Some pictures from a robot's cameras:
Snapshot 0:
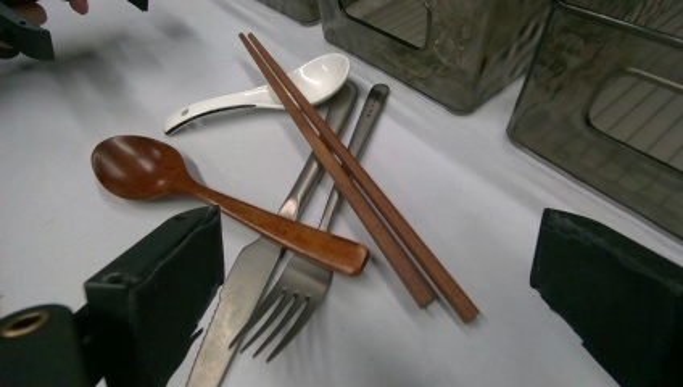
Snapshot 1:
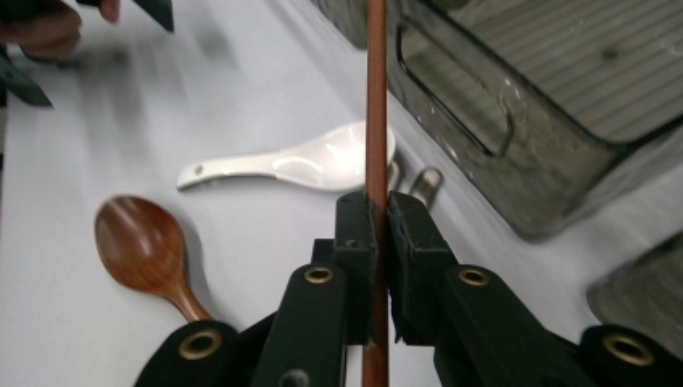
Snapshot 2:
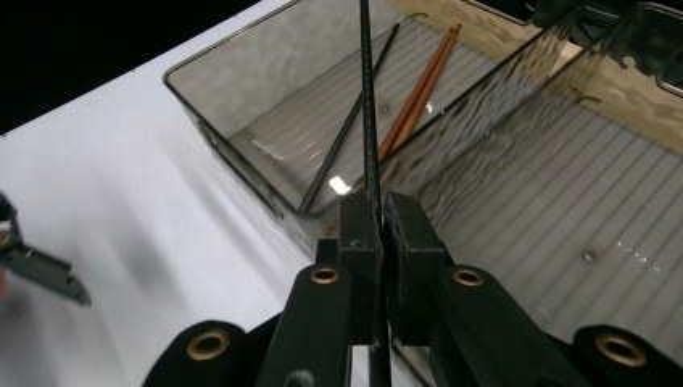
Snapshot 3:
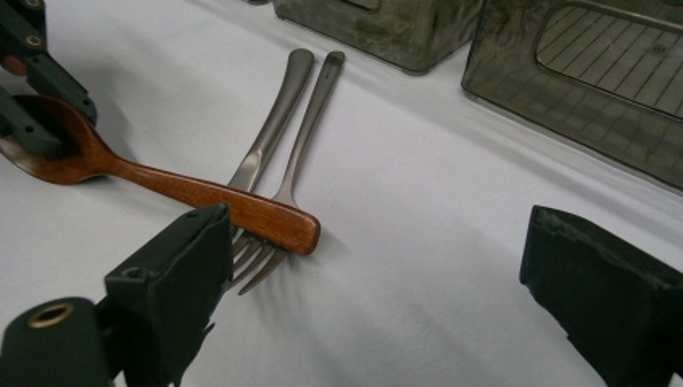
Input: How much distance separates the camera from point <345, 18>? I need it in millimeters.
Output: 235 mm
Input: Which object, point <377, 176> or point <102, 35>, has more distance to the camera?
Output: point <102, 35>
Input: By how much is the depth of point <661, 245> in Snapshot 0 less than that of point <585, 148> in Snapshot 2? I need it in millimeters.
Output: 99 mm
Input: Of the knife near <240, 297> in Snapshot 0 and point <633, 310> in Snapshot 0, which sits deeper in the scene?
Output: the knife near <240, 297> in Snapshot 0
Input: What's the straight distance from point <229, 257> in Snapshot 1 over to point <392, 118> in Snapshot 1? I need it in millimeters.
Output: 126 mm
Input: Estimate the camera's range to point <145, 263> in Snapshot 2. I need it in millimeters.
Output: 241 mm
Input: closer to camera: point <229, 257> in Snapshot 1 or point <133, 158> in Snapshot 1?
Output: point <229, 257> in Snapshot 1
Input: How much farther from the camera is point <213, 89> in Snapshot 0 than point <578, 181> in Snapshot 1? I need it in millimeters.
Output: 148 mm
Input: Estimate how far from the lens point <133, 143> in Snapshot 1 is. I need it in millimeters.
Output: 244 mm
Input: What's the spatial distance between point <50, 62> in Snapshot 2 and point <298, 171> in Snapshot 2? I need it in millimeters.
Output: 328 mm
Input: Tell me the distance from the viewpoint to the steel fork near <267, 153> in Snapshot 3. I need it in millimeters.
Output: 180 mm
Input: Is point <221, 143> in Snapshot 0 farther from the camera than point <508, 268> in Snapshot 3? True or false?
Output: true
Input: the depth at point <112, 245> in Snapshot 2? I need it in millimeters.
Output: 252 mm
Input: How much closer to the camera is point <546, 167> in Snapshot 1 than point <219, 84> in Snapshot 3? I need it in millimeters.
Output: 99 mm
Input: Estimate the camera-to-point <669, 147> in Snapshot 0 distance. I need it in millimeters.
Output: 184 mm
